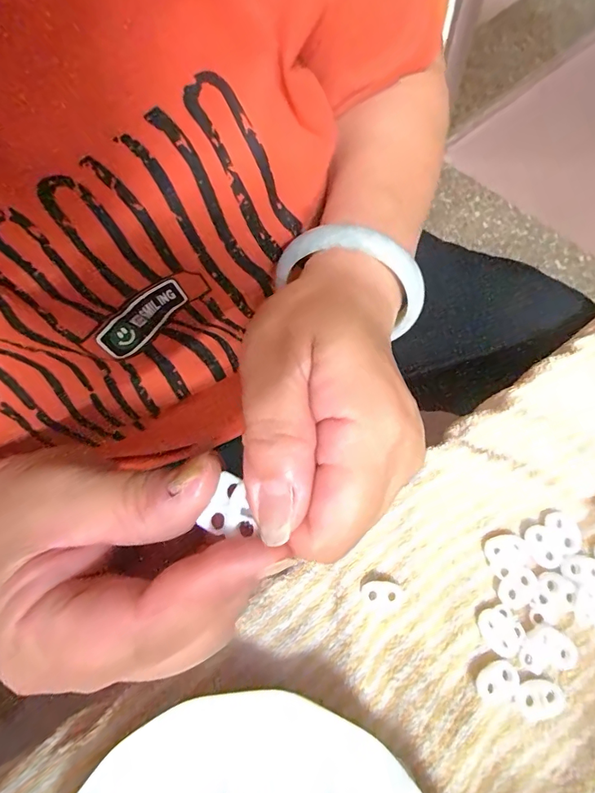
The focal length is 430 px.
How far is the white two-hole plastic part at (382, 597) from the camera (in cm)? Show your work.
Edges: (359, 593), (404, 593)
Actual span ≈ 2.4 cm
Apparent span = 404 - 359 = 45 px
Depth = focal length × actual span / apparent span = 430 × 2.4 / 45 = 22.9 cm
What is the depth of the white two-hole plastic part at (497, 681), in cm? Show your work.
Edges: (475, 681), (519, 681)
Actual span ≈ 2.2 cm
Apparent span = 519 - 475 = 44 px
Depth = focal length × actual span / apparent span = 430 × 2.2 / 44 = 21.5 cm
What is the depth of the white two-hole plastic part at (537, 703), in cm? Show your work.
Edges: (514, 700), (565, 700)
Actual span ≈ 2.5 cm
Apparent span = 565 - 514 = 51 px
Depth = focal length × actual span / apparent span = 430 × 2.5 / 51 = 21.1 cm
